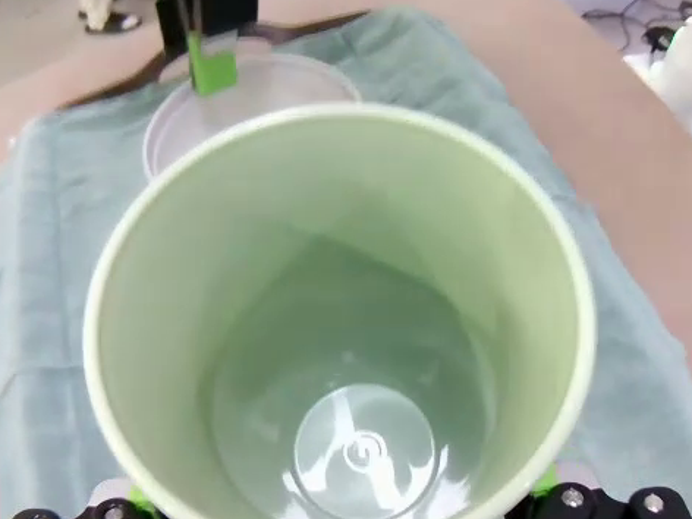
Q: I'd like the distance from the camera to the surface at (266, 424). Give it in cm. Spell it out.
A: seventeen centimetres
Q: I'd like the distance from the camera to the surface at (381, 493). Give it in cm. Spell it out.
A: sixteen centimetres
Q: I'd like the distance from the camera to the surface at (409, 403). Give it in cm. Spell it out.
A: eighteen centimetres
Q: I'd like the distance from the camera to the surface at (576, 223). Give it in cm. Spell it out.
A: twenty-six centimetres
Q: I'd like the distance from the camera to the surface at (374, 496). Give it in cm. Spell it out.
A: sixteen centimetres
